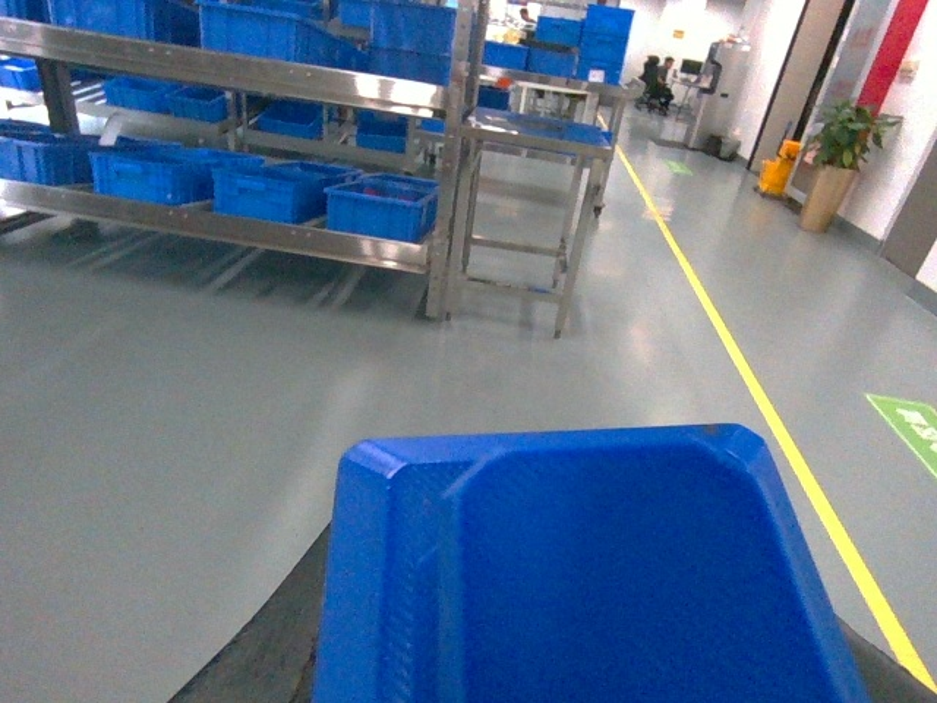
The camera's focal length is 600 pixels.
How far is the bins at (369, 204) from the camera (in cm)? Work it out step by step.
Real size ≈ 41.4 cm
Edges: (327, 200), (435, 212)
Apparent size = sqrt((435 - 327)^2 + (212 - 200)^2) = 109 px
Depth = focal length * real size / apparent size = 600 * 41.4 / 109 = 227.9 cm
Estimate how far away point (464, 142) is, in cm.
216.9
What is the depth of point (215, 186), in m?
2.166
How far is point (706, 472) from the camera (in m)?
0.063
